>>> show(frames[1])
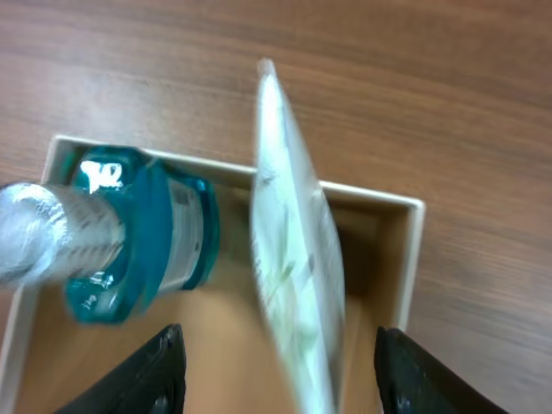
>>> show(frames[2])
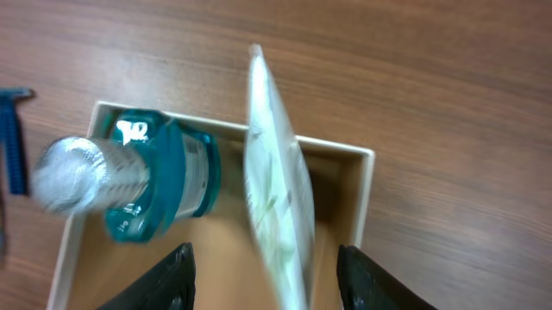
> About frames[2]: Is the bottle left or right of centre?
left
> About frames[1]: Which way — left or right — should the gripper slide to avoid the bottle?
right
